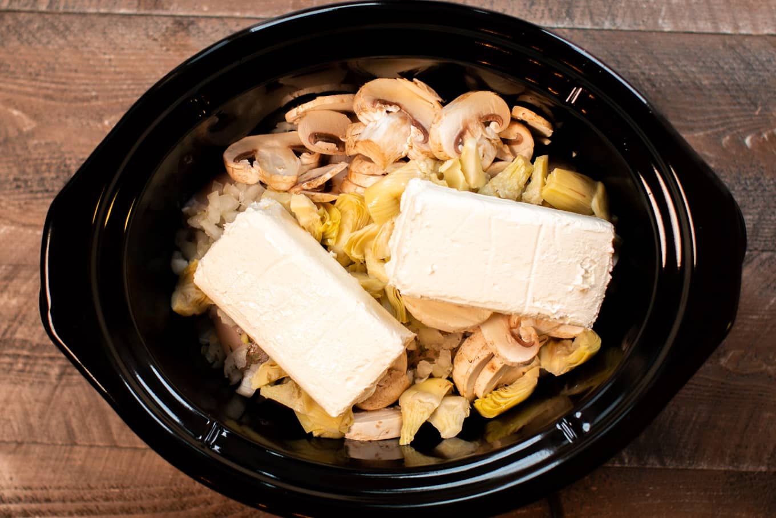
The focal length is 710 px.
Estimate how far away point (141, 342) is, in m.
0.36
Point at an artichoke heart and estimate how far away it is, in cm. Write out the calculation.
Pixel: (308, 411)
Edges: (265, 385), (344, 433)
Size in pixels = √((344 − 265)² + (433 − 385)²) = 92 px
Real size ≈ 4.9 cm
Distance = focal length × real size / size in pixels = 710 × 4.9 / 92 = 37.8 cm
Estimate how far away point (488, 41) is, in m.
0.34
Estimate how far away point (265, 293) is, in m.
0.36
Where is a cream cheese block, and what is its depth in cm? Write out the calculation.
Pixel: (500, 255)
Edges: (392, 235), (609, 276)
Size in pixels = √((609 − 392)² + (276 − 235)²) = 221 px
Real size ≈ 10.7 cm
Distance = focal length × real size / size in pixels = 710 × 10.7 / 221 = 34.4 cm
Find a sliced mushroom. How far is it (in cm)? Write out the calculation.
Pixel: (444, 314)
Edges: (404, 306), (486, 319)
Size in pixels = √((486 − 404)² + (319 − 306)²) = 83 px
Real size ≈ 4.2 cm
Distance = focal length × real size / size in pixels = 710 × 4.2 / 83 = 35.9 cm
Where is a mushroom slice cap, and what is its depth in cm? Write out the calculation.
Pixel: (398, 101)
Edges: (355, 95), (439, 109)
Size in pixels = √((439 − 355)² + (109 − 95)²) = 85 px
Real size ≈ 4.5 cm
Distance = focal length × real size / size in pixels = 710 × 4.5 / 85 = 37.6 cm
